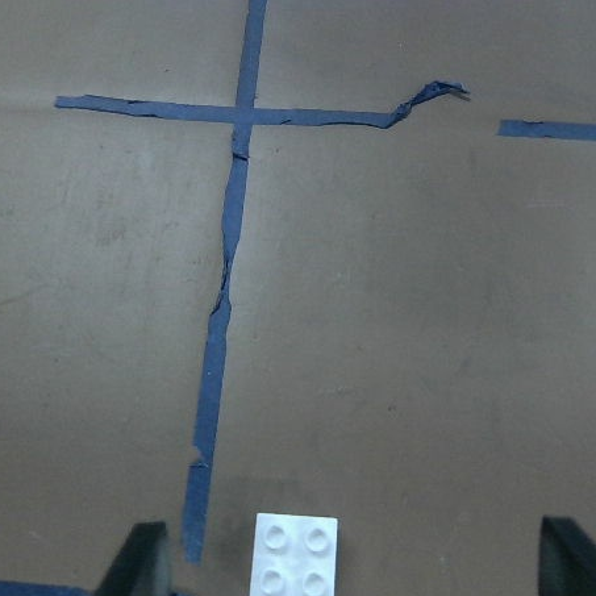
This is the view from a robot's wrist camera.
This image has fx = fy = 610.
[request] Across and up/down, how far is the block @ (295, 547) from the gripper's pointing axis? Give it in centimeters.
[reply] The gripper should go 1.6 cm left and 3.7 cm down.
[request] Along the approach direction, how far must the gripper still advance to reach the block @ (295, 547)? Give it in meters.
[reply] Approximately 0.069 m.
